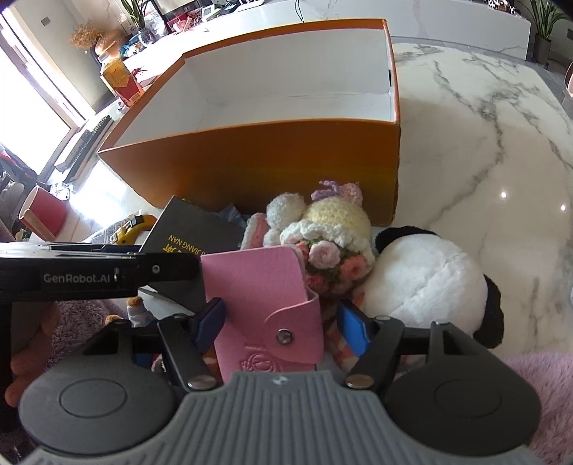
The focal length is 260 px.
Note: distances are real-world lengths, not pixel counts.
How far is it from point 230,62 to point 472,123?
34.3cm

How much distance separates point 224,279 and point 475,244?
21.3 cm

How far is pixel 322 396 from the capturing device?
0.05 meters

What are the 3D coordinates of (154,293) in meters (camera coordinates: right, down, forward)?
(-0.101, 0.042, 0.193)

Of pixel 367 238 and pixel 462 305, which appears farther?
pixel 367 238

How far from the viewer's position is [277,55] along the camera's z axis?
297mm

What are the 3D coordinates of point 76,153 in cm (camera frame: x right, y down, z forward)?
(-52.0, -22.0, 50.4)

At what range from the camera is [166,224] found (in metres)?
0.20

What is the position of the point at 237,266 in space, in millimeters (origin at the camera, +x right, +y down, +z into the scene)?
(-24, 14, 143)

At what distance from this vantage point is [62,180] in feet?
1.52

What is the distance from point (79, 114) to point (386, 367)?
3.10 meters

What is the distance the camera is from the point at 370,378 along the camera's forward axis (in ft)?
0.19

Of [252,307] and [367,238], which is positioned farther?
[367,238]

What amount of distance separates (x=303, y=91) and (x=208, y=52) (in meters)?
0.15

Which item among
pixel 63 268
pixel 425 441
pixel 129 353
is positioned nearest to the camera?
pixel 425 441

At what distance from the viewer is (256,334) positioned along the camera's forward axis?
5.39 inches

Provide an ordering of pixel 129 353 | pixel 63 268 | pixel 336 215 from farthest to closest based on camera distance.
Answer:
pixel 336 215
pixel 63 268
pixel 129 353

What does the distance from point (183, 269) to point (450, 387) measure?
0.16 metres

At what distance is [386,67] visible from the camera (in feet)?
0.88

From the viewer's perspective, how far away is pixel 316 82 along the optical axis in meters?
0.32

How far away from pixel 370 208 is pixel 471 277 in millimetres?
99

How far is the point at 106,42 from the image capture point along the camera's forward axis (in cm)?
143.7

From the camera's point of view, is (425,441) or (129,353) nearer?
(425,441)
